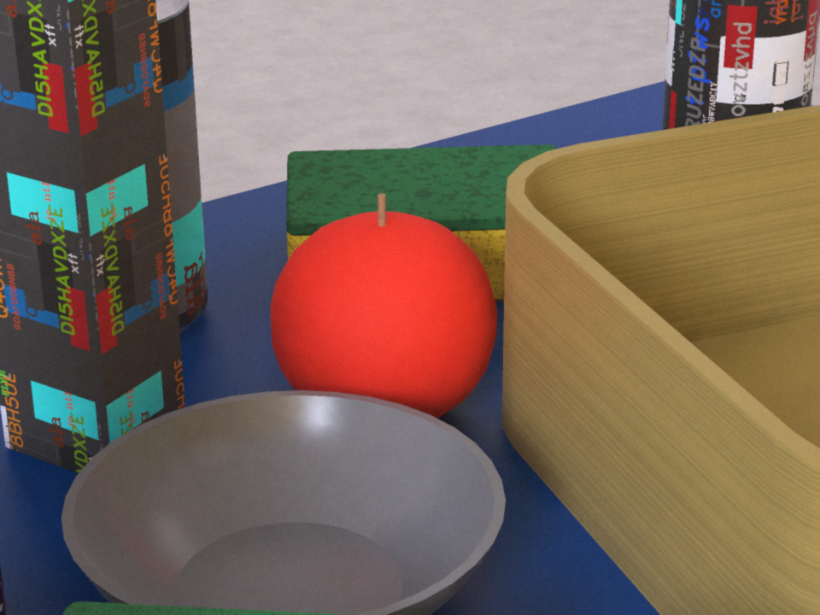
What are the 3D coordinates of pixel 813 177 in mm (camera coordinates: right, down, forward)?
(139, -45, 631)

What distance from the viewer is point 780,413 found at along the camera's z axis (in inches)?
23.45

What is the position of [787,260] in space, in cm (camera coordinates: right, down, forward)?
(13.2, -1.7, 64.2)

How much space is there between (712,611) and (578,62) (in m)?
2.983

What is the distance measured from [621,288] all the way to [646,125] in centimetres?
34.9

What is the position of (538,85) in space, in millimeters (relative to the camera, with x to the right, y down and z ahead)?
(231, -398, 3290)

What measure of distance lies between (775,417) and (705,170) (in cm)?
18.9

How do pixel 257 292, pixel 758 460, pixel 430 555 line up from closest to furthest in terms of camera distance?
pixel 758 460 → pixel 430 555 → pixel 257 292

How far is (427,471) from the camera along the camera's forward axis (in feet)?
1.745

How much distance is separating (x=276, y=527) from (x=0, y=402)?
10.5 centimetres

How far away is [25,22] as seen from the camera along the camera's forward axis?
19.93 inches

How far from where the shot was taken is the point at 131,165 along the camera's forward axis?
1.753 feet

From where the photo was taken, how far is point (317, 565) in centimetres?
51.9

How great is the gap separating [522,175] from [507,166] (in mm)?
129

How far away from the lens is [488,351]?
0.579m

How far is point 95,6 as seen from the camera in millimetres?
504

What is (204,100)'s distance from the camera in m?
3.237

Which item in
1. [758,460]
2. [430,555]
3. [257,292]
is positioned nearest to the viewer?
[758,460]

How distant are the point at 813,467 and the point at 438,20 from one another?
326.7cm

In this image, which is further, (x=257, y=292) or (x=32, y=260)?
(x=257, y=292)

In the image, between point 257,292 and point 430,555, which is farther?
point 257,292

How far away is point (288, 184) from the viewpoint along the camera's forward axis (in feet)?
2.254
